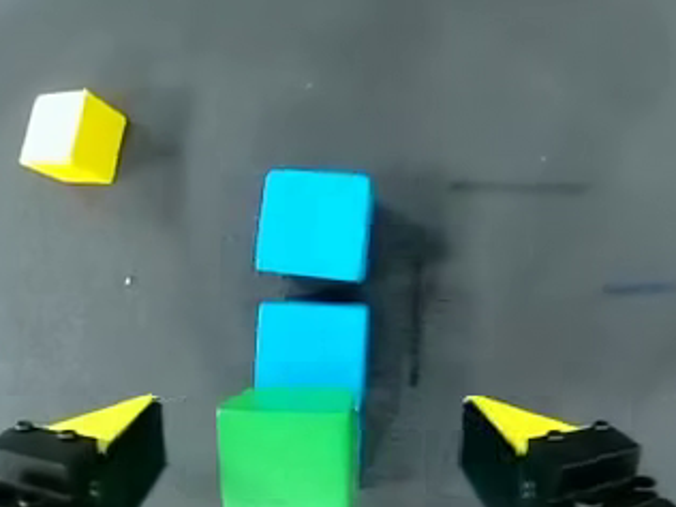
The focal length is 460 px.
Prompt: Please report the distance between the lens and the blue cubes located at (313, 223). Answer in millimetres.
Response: 127 millimetres

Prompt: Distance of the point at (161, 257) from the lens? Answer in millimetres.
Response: 165 millimetres

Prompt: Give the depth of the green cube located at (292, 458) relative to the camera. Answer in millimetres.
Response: 92 millimetres

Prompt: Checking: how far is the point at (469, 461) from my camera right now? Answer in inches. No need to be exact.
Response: 4 inches

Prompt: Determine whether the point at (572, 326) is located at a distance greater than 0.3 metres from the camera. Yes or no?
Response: no

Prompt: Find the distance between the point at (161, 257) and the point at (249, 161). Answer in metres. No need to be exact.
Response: 0.05 metres

